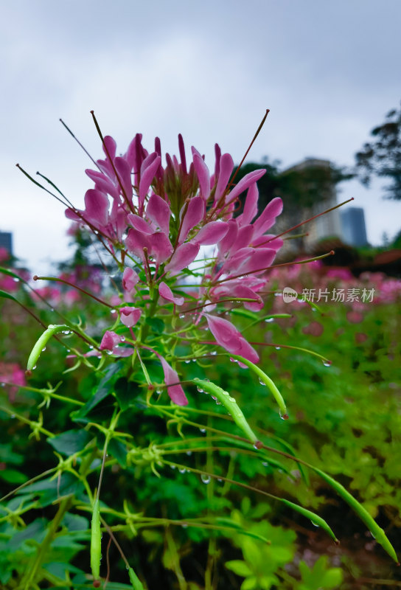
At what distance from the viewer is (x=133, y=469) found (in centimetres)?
95

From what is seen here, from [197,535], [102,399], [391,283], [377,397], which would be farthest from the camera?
[391,283]

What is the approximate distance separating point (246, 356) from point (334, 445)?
83cm

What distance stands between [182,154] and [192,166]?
0.02 m

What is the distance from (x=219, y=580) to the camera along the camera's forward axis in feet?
3.19

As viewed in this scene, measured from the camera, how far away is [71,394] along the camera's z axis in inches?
51.5

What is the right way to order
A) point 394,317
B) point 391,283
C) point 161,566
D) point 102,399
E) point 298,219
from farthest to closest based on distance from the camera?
point 298,219 → point 391,283 → point 394,317 → point 161,566 → point 102,399

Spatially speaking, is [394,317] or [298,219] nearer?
[394,317]

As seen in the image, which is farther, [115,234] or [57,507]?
[57,507]

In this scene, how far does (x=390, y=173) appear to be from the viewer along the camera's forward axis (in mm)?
10398

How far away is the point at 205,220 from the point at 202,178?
7 cm

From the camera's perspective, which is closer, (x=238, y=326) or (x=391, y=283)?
(x=238, y=326)

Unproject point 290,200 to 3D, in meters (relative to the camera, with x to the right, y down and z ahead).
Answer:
(2.86, -2.98, 12.55)

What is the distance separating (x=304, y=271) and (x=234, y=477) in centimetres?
220

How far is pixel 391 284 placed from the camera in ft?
9.40

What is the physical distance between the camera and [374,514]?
2.99 ft

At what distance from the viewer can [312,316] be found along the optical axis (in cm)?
230

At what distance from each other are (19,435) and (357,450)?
0.99m

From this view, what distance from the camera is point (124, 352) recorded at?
0.55m

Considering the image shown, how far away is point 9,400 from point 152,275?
1.01m

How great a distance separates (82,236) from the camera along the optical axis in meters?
2.62

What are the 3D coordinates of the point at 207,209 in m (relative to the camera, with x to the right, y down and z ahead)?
(0.01, -0.13, 0.62)

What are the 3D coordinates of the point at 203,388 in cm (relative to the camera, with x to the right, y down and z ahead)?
(0, 9, 38)
